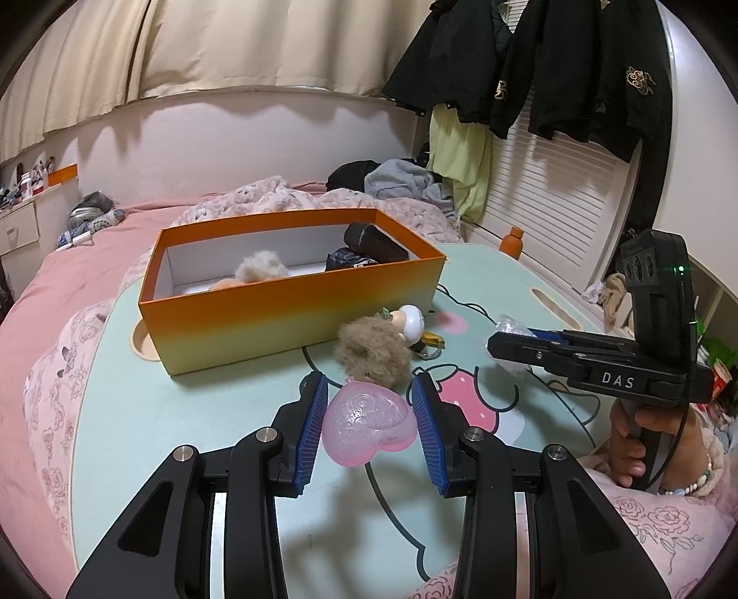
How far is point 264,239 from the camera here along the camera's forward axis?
0.906 ft

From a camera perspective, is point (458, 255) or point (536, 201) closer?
point (458, 255)

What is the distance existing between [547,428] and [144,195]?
64.44 inches

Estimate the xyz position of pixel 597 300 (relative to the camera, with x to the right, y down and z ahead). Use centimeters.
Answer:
(71.3, -2.6, 66.4)

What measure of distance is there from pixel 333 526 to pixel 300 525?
1.8 centimetres

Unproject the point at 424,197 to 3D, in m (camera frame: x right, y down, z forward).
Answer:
(0.261, -0.504, 1.201)

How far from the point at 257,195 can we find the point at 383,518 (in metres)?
1.172

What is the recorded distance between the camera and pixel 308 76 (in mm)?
945

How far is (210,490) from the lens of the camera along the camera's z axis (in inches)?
2.48

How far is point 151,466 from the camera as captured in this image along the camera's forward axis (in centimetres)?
11.6

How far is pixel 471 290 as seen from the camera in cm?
34.0

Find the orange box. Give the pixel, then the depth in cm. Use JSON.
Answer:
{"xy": [295, 309], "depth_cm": 19.2}

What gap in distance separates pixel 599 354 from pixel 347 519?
17.2cm

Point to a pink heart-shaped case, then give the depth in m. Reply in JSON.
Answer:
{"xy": [368, 424], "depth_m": 0.111}

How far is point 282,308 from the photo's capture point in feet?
0.612

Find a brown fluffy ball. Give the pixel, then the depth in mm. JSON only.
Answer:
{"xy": [372, 355], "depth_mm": 185}

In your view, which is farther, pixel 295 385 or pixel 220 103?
pixel 220 103

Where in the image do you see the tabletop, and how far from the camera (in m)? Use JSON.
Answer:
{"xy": [194, 415], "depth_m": 0.155}

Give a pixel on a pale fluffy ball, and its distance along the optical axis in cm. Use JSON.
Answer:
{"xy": [261, 267], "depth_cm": 23.6}

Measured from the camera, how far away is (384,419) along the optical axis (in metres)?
0.113

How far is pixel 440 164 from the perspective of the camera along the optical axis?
3.568 feet
